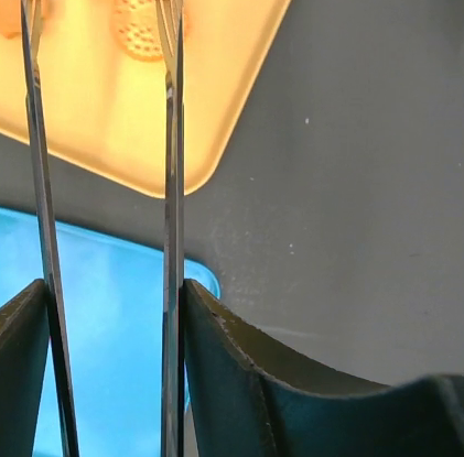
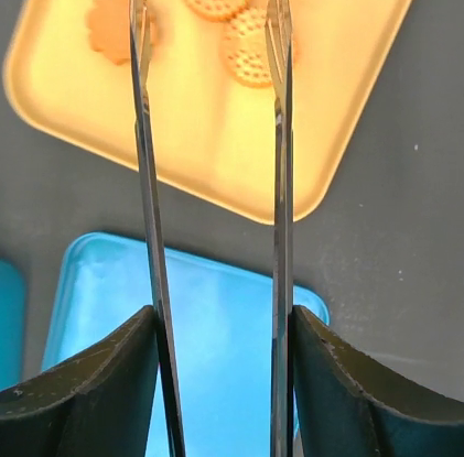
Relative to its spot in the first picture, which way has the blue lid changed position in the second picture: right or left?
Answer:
right
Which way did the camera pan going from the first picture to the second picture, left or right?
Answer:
left
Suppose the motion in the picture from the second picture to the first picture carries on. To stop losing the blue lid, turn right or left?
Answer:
left
